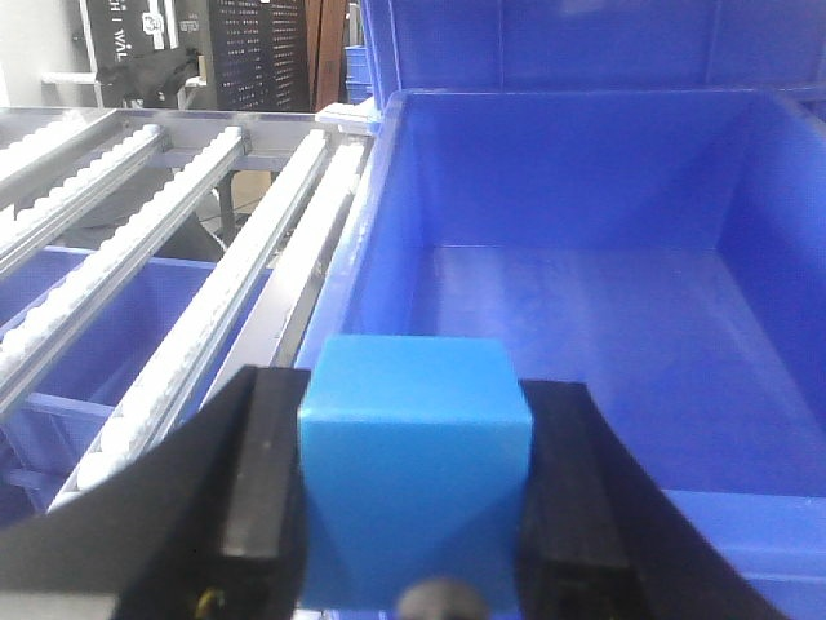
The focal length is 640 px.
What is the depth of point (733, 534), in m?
0.214
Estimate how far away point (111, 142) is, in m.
1.117
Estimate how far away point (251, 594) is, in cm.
7.8
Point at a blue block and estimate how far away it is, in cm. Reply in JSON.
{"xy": [413, 466], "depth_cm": 8.9}
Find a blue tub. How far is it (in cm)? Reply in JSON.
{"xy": [581, 297], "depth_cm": 59.5}
